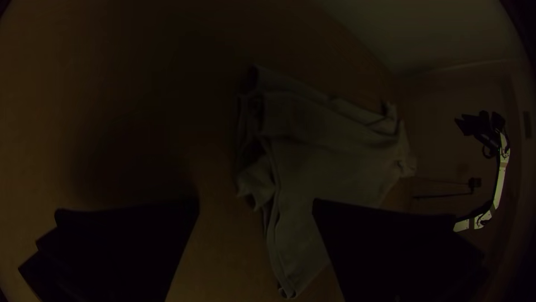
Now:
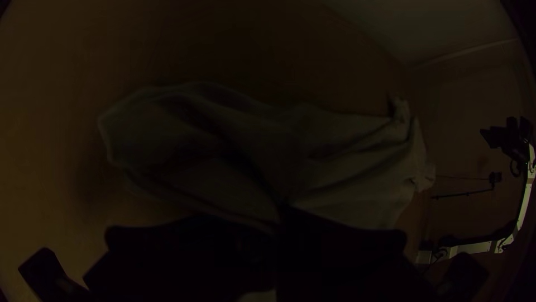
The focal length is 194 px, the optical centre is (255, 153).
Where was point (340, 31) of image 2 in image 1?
[349, 49]
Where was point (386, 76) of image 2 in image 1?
[377, 84]
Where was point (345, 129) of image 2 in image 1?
[357, 115]
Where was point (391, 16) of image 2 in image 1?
[385, 36]
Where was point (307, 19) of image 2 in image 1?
[332, 40]
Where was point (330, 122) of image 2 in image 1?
[349, 109]
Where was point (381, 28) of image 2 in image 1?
[376, 44]
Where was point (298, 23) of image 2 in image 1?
[328, 43]
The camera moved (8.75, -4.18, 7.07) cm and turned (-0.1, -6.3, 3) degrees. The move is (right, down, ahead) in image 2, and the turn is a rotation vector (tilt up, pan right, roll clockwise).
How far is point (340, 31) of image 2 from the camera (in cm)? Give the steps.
Match in image 1: (349, 49)
Lens distortion: too large to triangulate
Depth by eye ≈ 22.5 cm
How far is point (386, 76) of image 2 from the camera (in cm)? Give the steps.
Match in image 1: (377, 84)
Lens distortion: too large to triangulate
Depth by eye ≈ 30.5 cm
